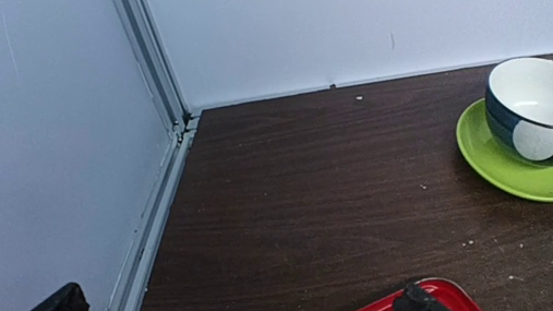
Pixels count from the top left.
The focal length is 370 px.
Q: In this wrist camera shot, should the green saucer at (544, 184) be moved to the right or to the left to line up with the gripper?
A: Left
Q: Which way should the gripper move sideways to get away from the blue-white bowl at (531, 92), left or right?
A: Left
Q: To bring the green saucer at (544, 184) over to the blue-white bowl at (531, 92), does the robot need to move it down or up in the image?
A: Up
